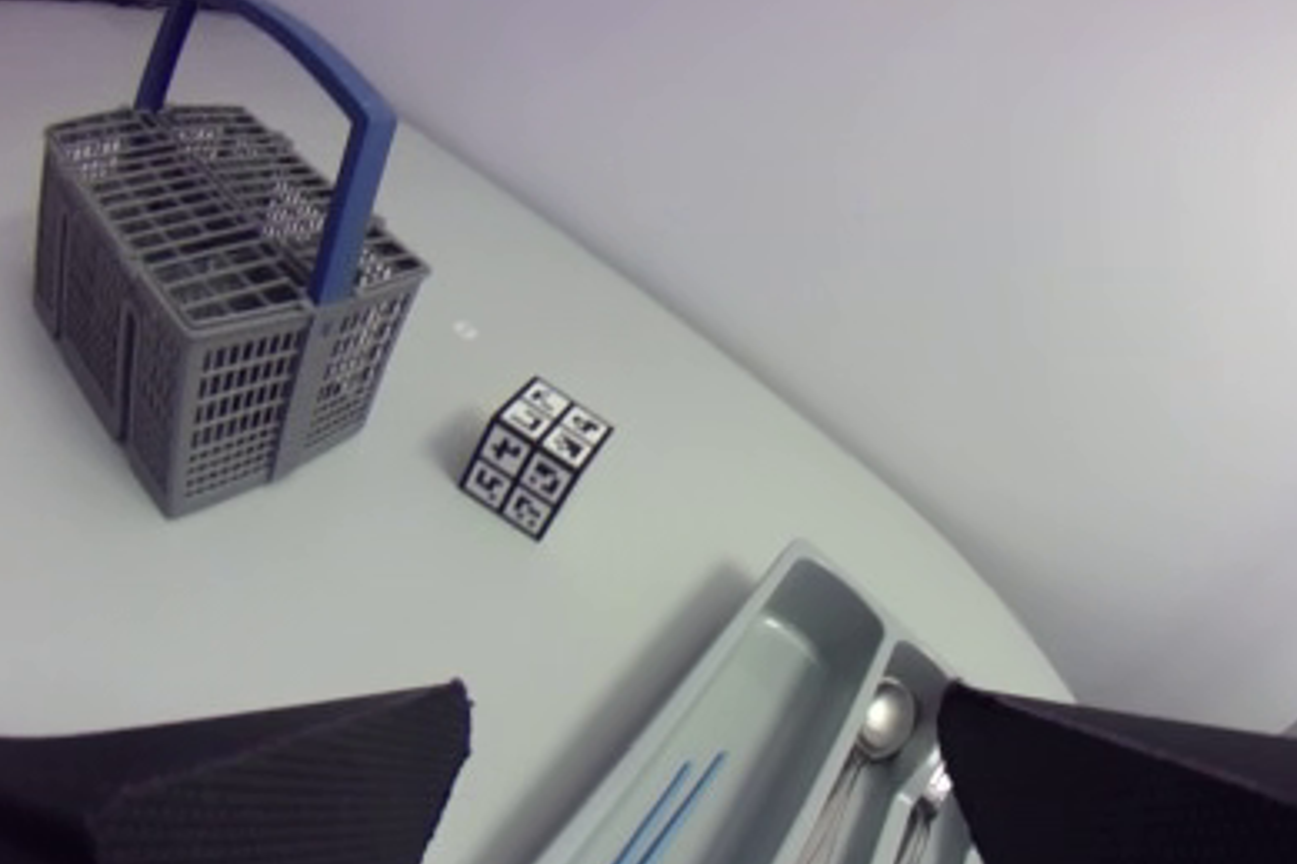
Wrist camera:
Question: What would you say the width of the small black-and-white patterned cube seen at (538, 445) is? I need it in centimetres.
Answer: 5.9 cm

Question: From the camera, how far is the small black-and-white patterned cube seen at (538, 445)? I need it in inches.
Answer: 16.1 in

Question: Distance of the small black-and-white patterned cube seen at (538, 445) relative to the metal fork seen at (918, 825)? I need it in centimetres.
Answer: 32.5 cm

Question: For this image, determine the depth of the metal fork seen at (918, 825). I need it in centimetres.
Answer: 43.5 cm

